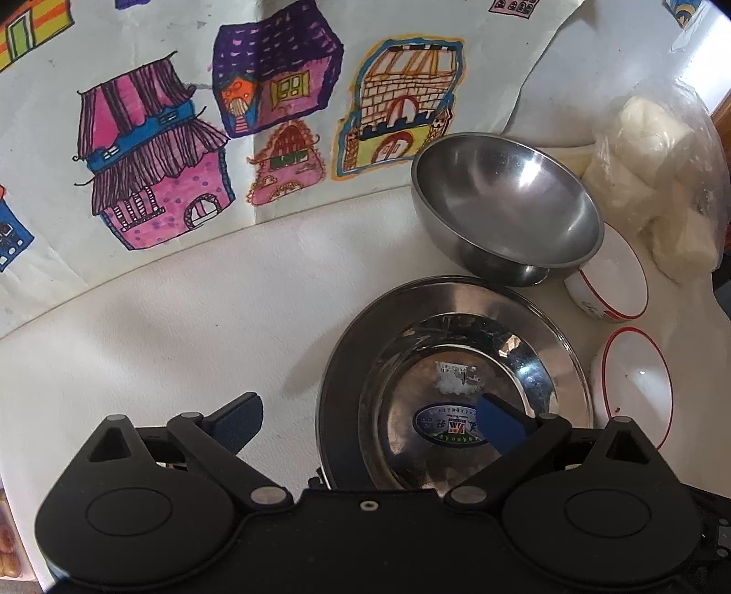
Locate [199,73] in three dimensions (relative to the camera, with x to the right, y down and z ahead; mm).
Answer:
(-70, -100, 102)

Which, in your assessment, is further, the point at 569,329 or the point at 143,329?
the point at 569,329

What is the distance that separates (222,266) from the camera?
18.9 cm

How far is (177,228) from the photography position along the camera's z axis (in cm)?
17.5

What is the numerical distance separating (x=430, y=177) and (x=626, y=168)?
19.1cm

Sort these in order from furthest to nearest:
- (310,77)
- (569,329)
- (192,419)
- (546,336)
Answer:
(569,329) > (546,336) > (310,77) > (192,419)

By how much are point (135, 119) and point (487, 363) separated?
22.6 cm

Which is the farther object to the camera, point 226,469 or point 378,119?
point 378,119

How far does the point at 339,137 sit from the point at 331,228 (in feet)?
0.193

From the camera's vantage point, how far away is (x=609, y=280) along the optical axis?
0.770ft

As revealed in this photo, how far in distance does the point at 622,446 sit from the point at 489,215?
0.546ft

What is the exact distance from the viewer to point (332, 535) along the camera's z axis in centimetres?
5.0

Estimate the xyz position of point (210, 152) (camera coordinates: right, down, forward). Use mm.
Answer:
(-79, -81, 144)

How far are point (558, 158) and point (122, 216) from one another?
1.160 ft

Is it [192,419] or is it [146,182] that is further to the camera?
[146,182]

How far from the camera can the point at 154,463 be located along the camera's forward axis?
0.062 m

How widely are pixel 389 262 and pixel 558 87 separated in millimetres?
213

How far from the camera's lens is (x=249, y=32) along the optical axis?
0.095 meters

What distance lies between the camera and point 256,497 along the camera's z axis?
0.057m

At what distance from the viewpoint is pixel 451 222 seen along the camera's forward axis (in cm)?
19.1

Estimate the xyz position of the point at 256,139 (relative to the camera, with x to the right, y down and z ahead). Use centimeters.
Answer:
(-5.7, -8.9, 15.0)

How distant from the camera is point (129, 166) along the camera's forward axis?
4.79 inches

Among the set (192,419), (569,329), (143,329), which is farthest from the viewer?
(569,329)
